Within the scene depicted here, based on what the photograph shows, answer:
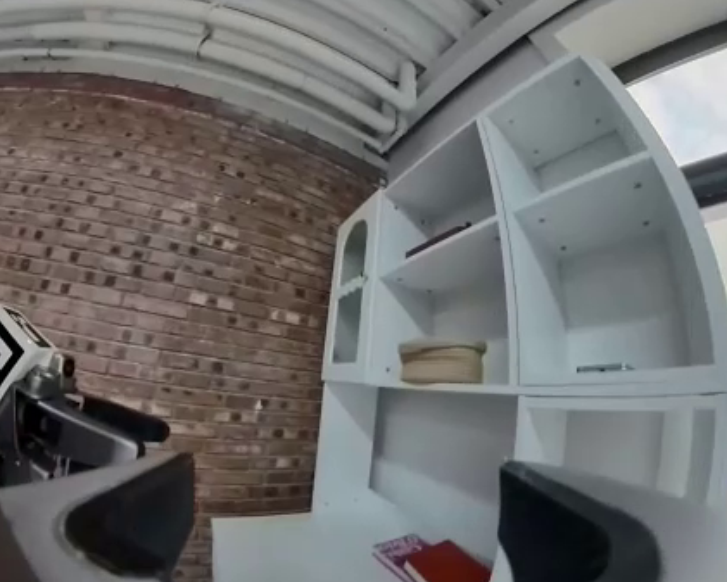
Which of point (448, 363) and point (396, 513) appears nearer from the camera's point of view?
point (448, 363)

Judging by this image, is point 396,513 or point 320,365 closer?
point 396,513

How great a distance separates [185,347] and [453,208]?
1061mm

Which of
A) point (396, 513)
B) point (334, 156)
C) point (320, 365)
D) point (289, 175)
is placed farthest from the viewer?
point (334, 156)

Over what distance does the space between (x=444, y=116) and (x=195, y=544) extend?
2.192 metres

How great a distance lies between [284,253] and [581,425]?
1.142 m

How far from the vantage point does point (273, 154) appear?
1.176m

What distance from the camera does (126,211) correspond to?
2.519 ft

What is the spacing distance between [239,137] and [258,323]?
0.887m

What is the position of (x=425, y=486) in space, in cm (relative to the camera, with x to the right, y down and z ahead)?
(22.9, 67.7, 74.8)

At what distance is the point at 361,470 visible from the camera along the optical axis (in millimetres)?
860

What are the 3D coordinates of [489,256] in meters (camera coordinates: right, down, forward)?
(0.300, -0.089, 0.601)

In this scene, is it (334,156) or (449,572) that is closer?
(449,572)

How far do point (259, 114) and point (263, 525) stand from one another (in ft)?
5.785

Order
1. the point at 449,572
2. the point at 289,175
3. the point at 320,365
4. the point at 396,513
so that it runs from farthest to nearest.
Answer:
the point at 289,175 > the point at 320,365 > the point at 396,513 > the point at 449,572

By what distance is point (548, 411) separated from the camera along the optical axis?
36.6 centimetres

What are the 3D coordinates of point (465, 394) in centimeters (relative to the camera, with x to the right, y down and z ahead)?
(33.0, 32.2, 75.8)

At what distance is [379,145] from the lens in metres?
1.370

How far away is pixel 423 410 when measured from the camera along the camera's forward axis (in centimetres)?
87.4

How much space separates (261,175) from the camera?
1.116 meters

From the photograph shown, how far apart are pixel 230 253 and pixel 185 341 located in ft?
1.231

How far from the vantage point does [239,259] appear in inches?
38.15

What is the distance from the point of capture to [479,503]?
57.6 centimetres
